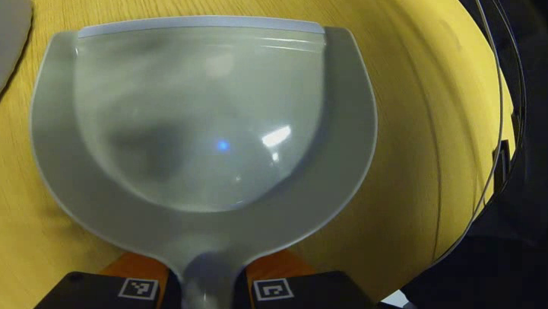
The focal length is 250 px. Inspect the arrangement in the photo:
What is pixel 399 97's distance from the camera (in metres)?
0.20

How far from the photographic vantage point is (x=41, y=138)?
0.09m

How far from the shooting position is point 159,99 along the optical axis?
136 millimetres

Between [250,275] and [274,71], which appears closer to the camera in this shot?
[250,275]

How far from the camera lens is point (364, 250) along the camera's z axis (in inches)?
7.35

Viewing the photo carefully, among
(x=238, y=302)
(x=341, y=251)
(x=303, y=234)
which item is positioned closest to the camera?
(x=238, y=302)

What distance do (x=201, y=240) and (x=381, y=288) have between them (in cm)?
20.7

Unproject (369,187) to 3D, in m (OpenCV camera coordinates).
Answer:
(0.079, 0.030, 0.186)

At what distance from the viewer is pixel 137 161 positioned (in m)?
0.13

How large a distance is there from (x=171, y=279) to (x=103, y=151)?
0.10m

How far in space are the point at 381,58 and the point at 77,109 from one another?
25.1 cm

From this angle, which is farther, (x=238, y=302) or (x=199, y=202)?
(x=199, y=202)

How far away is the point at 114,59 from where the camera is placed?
0.402 ft

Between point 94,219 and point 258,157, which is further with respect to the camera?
point 258,157

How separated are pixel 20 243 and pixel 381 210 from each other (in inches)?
11.95

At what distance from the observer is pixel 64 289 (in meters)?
0.05

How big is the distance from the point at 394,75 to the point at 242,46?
0.14m

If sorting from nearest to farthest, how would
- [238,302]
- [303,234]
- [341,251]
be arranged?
[238,302]
[303,234]
[341,251]

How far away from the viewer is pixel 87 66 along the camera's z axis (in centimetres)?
11.7

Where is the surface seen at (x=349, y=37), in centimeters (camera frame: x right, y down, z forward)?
(6.2, -9.4, 15.7)

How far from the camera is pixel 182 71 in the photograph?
0.14 m

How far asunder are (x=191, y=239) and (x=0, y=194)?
0.557 feet

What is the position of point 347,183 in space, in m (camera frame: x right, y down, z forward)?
(0.044, 0.019, 0.137)
